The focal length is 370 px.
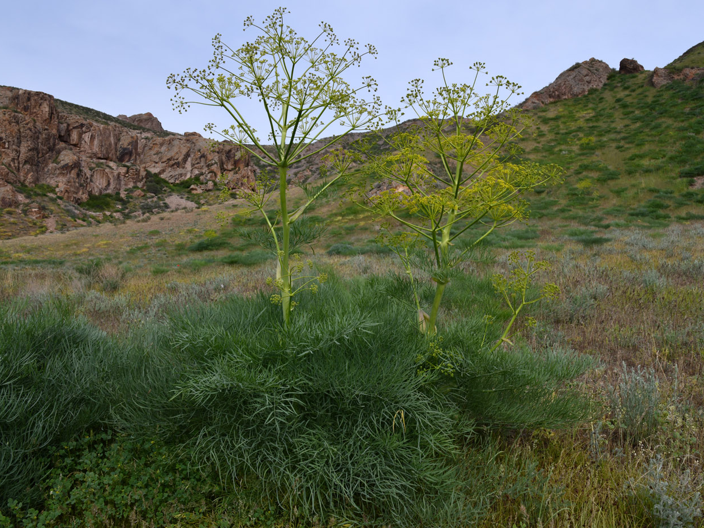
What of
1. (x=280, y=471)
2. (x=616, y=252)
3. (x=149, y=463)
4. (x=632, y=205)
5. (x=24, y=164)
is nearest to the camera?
(x=280, y=471)

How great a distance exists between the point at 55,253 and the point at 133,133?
54.1 m

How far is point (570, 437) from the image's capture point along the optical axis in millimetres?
2017

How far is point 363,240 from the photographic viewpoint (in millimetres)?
16708

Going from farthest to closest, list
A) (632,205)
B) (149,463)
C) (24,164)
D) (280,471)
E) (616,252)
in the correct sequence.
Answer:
(24,164)
(632,205)
(616,252)
(149,463)
(280,471)

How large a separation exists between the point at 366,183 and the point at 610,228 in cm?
1598

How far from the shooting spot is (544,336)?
11.6ft

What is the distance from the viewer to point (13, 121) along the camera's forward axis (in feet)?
153

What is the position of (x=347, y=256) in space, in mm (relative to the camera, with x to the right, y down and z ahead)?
(-150, -232, 11460)

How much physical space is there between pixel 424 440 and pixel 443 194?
1.13 metres

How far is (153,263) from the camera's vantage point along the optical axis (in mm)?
12687

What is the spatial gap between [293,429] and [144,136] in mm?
76176

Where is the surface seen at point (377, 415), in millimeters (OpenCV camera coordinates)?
(107, 642, 1576)

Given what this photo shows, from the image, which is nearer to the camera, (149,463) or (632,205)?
(149,463)

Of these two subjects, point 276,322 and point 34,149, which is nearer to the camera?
point 276,322

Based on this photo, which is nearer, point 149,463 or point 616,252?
point 149,463

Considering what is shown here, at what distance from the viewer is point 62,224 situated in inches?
1599

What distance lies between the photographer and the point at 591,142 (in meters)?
29.1

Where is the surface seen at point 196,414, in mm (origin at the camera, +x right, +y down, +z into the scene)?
(-688, 666, 1635)

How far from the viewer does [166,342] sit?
207 centimetres

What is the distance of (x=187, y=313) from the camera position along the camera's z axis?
211cm

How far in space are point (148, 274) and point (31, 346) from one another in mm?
7709

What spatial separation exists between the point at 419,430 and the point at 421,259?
944 millimetres
